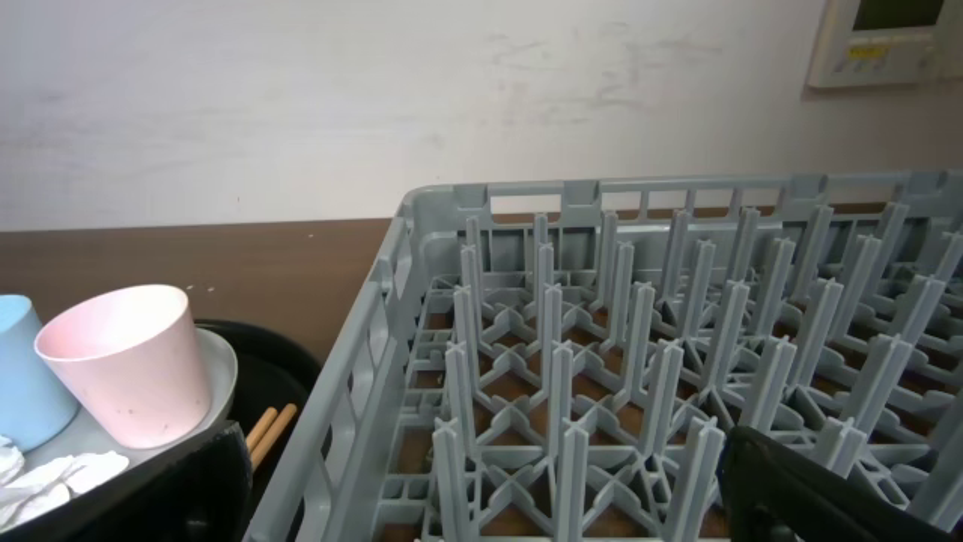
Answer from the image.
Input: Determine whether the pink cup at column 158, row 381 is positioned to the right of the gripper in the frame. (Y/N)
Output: N
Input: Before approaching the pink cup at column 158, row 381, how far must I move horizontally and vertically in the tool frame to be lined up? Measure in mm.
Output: left: 188 mm and down: 106 mm
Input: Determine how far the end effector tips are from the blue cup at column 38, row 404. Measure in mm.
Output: 361 mm
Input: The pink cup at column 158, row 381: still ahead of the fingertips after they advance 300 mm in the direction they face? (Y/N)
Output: N
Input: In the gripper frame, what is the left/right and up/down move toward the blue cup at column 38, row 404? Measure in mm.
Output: left: 285 mm and down: 138 mm
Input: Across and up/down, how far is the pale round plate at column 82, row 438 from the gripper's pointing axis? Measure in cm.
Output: left: 26.7 cm and down: 16.8 cm
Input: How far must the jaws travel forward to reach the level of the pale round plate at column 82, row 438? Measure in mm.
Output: 175 mm
